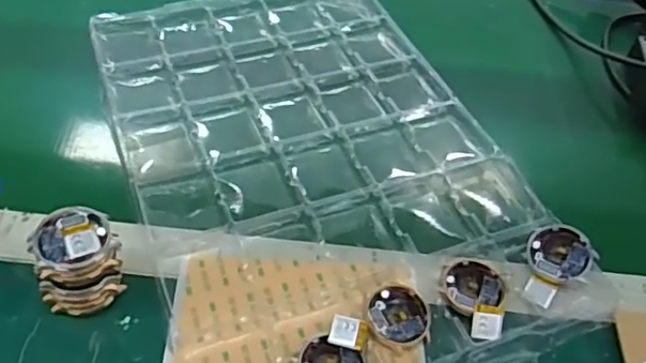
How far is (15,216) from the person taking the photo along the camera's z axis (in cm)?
45.5

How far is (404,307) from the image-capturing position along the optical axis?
0.43 meters

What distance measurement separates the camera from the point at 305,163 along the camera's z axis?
524 millimetres

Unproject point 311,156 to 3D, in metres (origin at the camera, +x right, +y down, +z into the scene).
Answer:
(-0.010, -0.022, 0.526)

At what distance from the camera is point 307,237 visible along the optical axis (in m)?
0.47

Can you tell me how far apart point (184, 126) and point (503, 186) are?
0.911 ft

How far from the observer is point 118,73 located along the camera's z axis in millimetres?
563

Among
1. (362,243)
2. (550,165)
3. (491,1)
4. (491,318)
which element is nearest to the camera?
(491,318)

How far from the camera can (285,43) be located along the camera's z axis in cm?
62.0

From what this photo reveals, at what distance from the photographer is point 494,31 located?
0.68m

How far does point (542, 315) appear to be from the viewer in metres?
0.43

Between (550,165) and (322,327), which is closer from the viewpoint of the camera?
(322,327)

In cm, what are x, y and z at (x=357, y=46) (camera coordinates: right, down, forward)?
(3.5, -13.9, 62.0)

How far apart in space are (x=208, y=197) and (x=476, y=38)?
37.0 centimetres

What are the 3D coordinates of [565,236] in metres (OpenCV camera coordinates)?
(0.182, 0.040, 0.467)

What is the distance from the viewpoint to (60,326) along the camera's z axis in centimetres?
40.6

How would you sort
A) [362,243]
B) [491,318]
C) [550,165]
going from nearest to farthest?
[491,318]
[362,243]
[550,165]

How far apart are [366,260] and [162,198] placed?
166 mm

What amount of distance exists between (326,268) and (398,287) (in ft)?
0.17

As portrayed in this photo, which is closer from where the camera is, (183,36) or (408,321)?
(408,321)

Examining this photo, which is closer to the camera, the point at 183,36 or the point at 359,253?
the point at 359,253

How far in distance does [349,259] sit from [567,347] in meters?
0.16

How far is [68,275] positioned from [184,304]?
8.2cm
